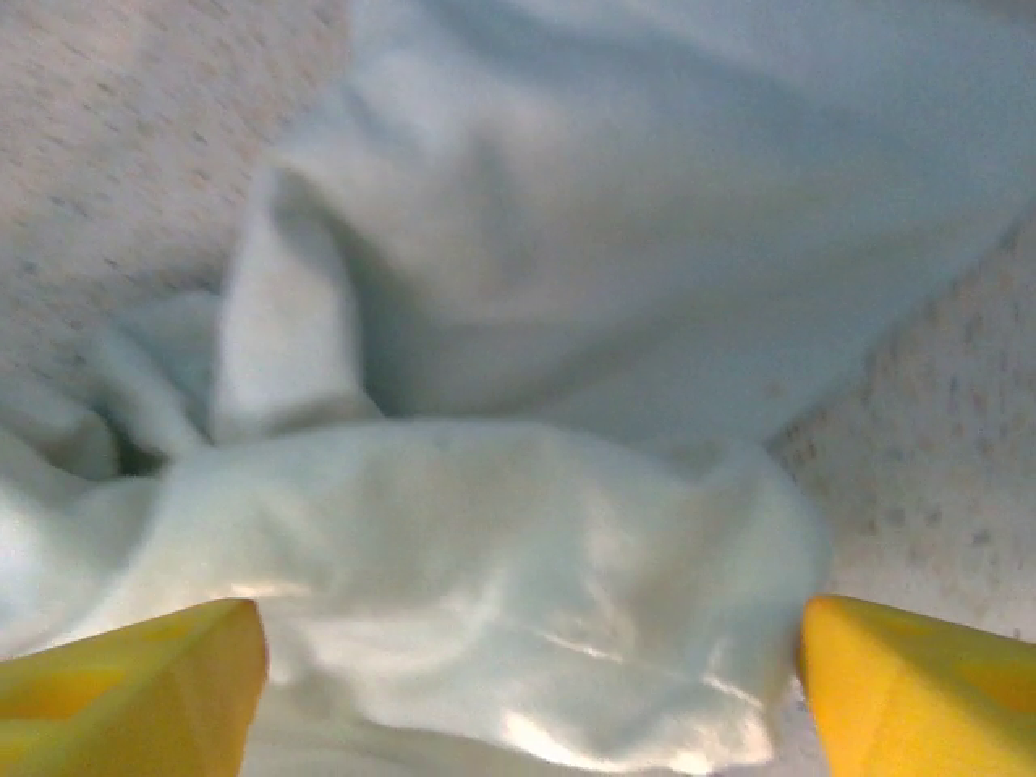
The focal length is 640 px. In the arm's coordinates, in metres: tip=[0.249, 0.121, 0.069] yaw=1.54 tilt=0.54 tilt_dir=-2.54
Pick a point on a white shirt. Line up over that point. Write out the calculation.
White shirt: pixel (534, 324)
Spot straight below the gripper: (552, 604)
Error right in the image ≈ -0.019 m
Error up in the image ≈ 0.049 m
Image right, in the arm's axes = (cos(yaw), sin(yaw)) = (cos(1.54), sin(1.54)) = (0.031, 1.000)
Image up, in the arm's axes = (-sin(yaw), cos(yaw)) = (-1.000, 0.031)
Move = error right × image right + error up × image up = -0.019 × (0.031, 1.000) + 0.049 × (-1.000, 0.031) = (-0.050, -0.017) m
Goal = tip + move = (0.249, 0.121) + (-0.050, -0.017) = (0.199, 0.104) m
Length of the move = √((-0.050)² + (-0.017)²) = 0.053 m
Already lined up (within 0.02 m)? 0.053 ≥ 0.02, so no
